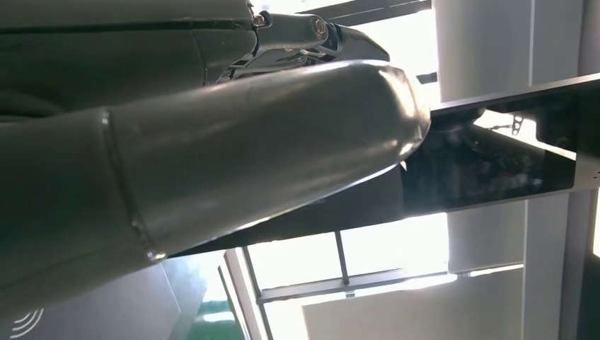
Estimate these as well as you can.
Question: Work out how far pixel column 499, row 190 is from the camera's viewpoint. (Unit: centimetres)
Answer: Depth: 40.2 centimetres.

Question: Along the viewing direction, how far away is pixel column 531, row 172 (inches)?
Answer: Depth: 15.5 inches.

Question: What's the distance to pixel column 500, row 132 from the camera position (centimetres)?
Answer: It's roughly 38.0 centimetres from the lens.

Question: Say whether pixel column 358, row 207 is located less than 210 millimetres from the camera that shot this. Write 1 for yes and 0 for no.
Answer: 0

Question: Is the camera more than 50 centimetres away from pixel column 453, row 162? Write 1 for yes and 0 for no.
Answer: 0

